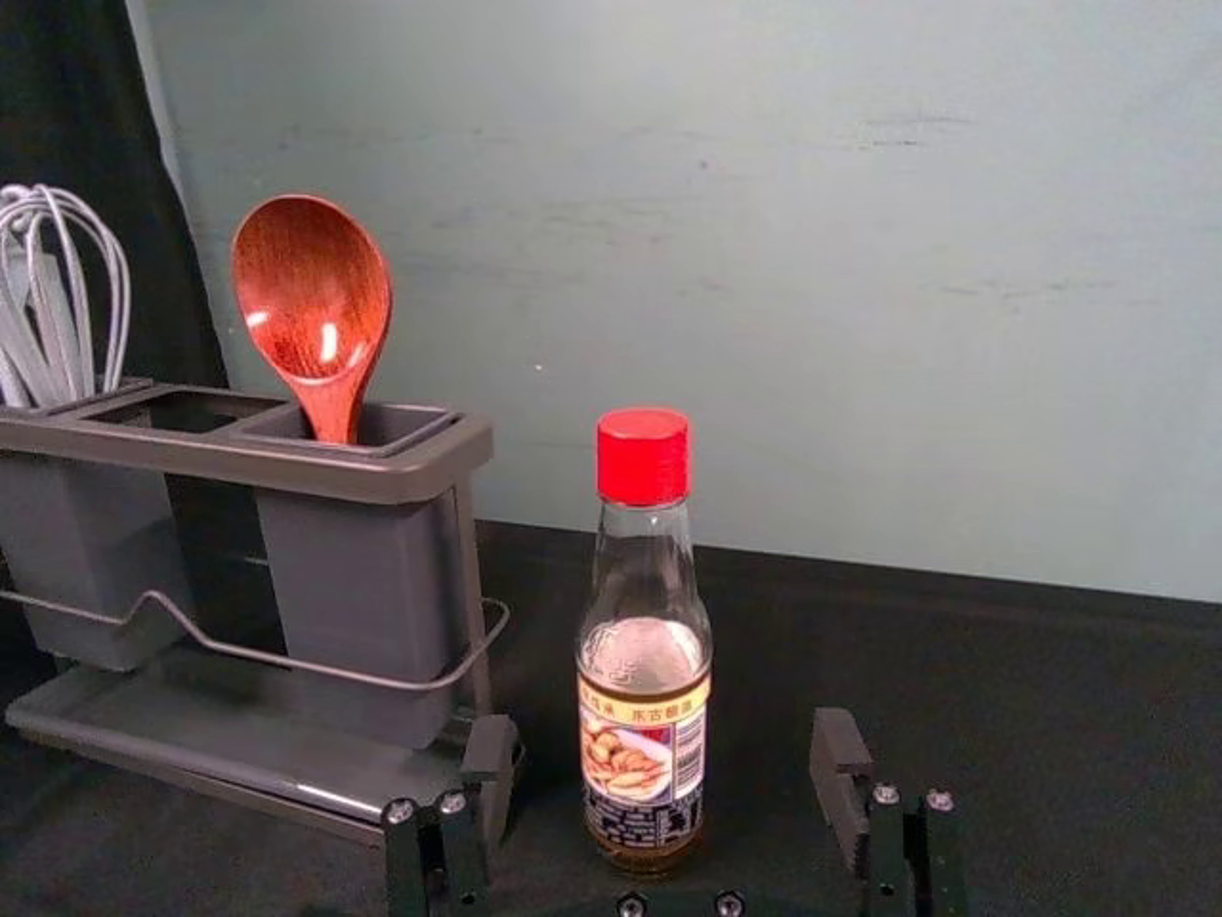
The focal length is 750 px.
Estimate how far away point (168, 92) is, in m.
0.833
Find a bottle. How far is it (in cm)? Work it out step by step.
Position in the image: (644, 736)
Endpoints: (577, 641), (711, 641)
Size in the image = 711 - 577 = 134 px
Real size ~ 4.4 cm
Depth = focal length * real size / size in the image = 750 * 4.4 / 134 = 24.6 cm
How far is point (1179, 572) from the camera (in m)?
0.732
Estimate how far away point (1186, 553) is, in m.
0.723
